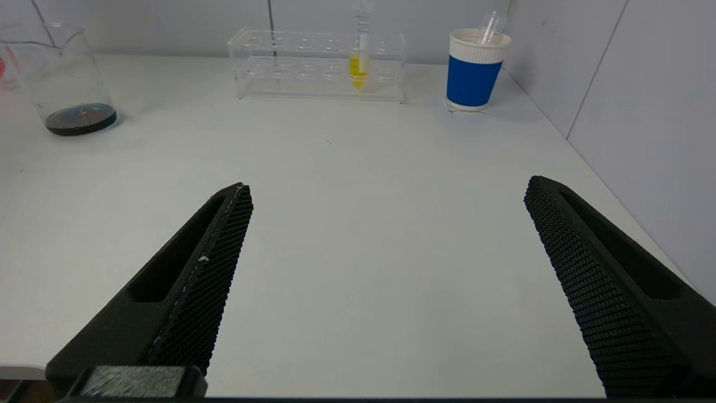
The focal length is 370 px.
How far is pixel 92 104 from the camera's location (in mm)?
416

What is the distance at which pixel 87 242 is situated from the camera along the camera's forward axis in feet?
0.953

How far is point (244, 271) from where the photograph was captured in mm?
274

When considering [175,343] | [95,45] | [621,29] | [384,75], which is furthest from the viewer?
[95,45]

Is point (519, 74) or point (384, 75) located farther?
point (519, 74)

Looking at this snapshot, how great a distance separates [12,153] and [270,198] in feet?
0.967

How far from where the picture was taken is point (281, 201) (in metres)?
0.339

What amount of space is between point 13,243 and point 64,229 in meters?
0.033

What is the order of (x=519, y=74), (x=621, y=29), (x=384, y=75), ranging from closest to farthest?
(x=621, y=29) < (x=384, y=75) < (x=519, y=74)

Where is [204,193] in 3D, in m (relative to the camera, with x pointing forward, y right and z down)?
(0.344, -0.148, -0.012)

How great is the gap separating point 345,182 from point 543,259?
191mm

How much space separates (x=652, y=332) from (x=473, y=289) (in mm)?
203

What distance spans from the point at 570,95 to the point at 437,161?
0.196 meters

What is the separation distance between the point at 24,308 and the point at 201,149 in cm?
21.6

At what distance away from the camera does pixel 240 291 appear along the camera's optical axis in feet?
0.854

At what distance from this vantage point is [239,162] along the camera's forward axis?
0.387 meters

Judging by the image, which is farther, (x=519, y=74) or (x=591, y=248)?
(x=519, y=74)

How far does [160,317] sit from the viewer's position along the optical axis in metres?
0.073

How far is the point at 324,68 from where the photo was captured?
1.997 ft

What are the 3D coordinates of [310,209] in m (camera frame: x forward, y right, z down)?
(0.332, -0.046, 0.003)

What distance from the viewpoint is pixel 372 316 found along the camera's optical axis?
24.7 centimetres

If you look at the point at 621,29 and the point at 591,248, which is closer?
the point at 591,248

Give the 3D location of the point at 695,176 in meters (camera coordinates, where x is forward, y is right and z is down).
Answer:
(0.276, 0.255, -0.023)
